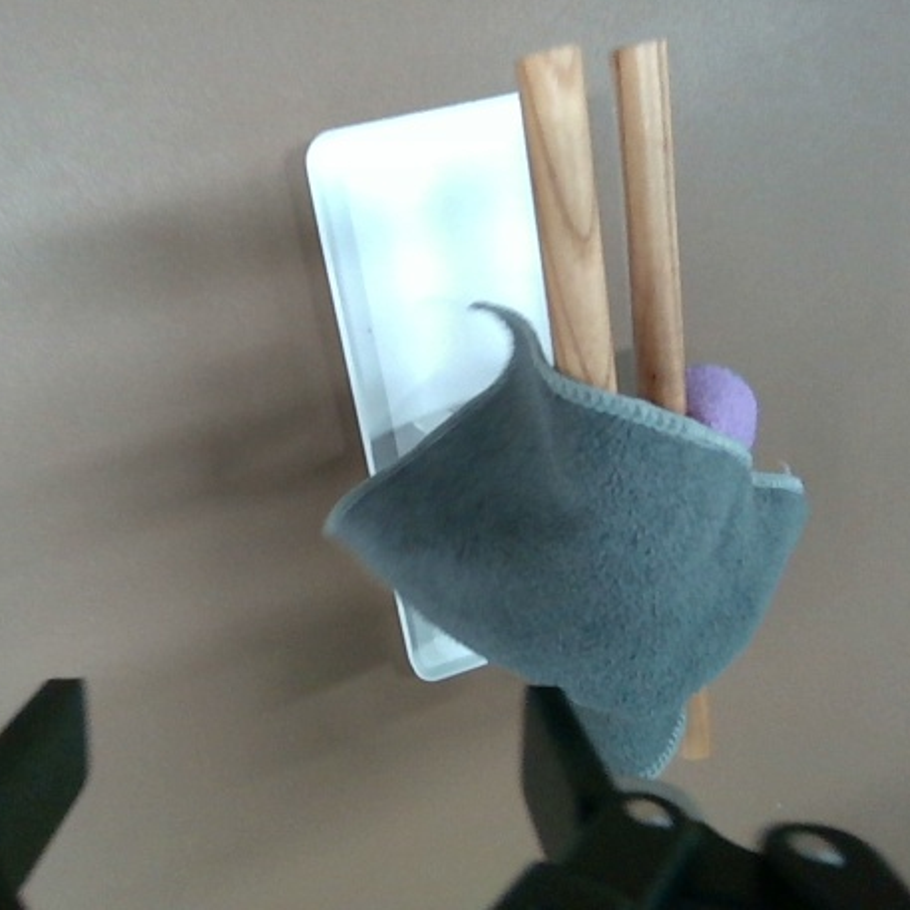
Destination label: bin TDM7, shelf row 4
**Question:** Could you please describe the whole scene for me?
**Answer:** A grey cloth with a stitched edge lies draped over a white rectangular tray and some long wooden pieces on a plain brownish surface. A rounded purple object peeks out from beside the cloth. Dark gripper parts are visible along the bottom of the view.

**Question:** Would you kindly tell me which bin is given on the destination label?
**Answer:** Bin TDM7.

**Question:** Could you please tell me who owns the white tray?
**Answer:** I'm sorry, but the photo can't tell me who owns it.

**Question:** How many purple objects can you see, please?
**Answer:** Just one.

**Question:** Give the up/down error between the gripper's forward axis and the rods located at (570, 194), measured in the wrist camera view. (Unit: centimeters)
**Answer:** You need 12.0 centimeters up.

